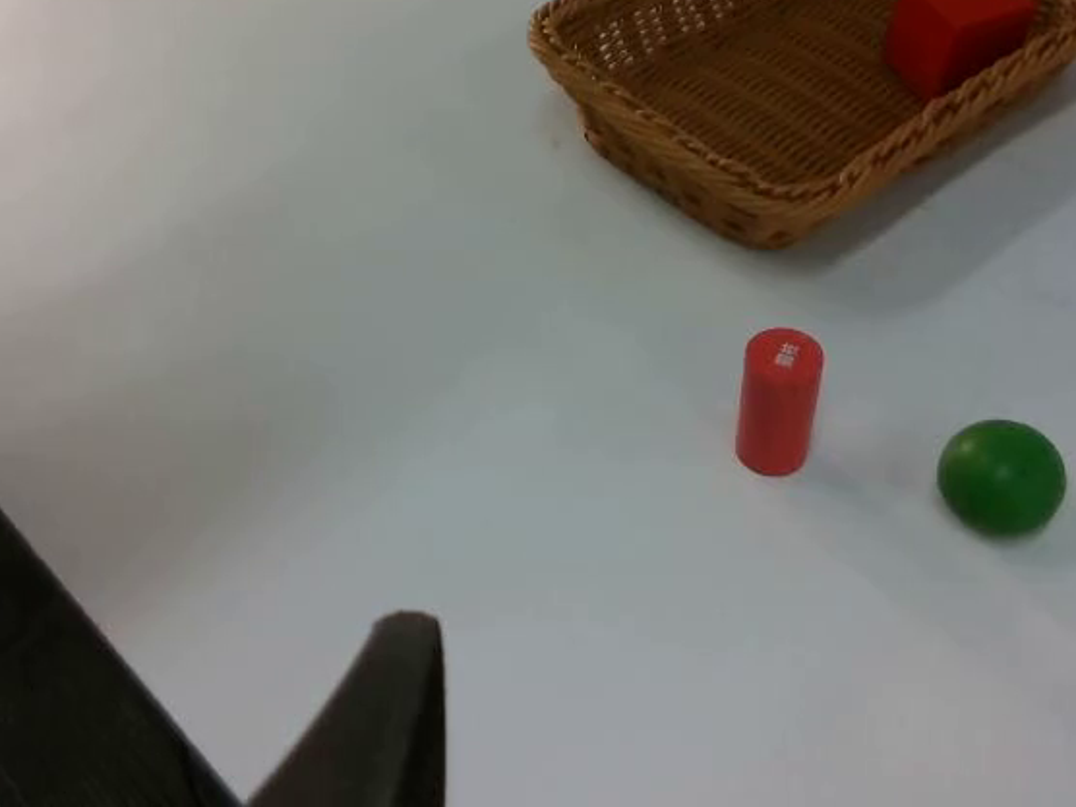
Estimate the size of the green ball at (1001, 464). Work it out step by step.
Physical span ~ 4.2 cm
Edge pixels: (1001, 420), (1001, 535)
Span in the image = 535 - 420 = 115 px
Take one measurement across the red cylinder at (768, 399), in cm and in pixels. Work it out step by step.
Physical span ~ 2.7 cm
Edge pixels: (742, 397), (815, 405)
Span in the image = sqrt((815 - 742)**2 + (405 - 397)**2) = 73 px
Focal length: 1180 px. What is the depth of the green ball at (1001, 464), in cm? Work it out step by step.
Depth = focal length * physical span / span in the image = 1180 * 4.2 / 115 = 43.1 cm
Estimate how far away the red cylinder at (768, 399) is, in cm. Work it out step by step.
Depth = focal length * physical span / span in the image = 1180 * 2.7 / 73 = 43.6 cm
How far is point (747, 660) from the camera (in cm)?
42.5
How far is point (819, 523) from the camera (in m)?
0.463
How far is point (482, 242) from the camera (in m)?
0.587
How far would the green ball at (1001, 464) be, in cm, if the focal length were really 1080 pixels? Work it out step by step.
Depth = focal length * physical span / span in the image = 1080 * 4.2 / 115 = 39.4 cm
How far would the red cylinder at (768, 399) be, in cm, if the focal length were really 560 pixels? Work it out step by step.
Depth = focal length * physical span / span in the image = 560 * 2.7 / 73 = 20.7 cm
